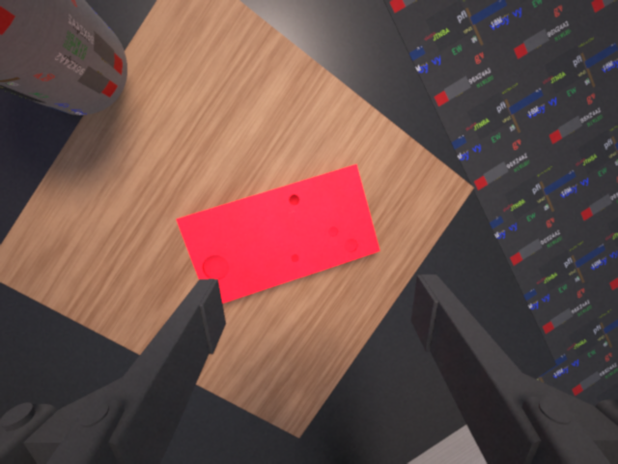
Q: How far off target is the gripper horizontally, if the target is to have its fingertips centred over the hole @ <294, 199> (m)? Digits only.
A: 0.037
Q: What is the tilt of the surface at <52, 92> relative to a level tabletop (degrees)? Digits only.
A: 88
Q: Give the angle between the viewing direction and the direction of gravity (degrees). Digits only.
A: 10
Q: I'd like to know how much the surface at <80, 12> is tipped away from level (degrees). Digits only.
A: 88
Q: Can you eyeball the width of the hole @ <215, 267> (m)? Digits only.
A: 0.026
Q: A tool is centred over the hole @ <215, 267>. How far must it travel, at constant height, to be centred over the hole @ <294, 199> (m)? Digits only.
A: 0.105
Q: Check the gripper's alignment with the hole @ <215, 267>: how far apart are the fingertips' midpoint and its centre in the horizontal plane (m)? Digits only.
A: 0.083
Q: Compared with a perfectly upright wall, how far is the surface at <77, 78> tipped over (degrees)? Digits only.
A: 2
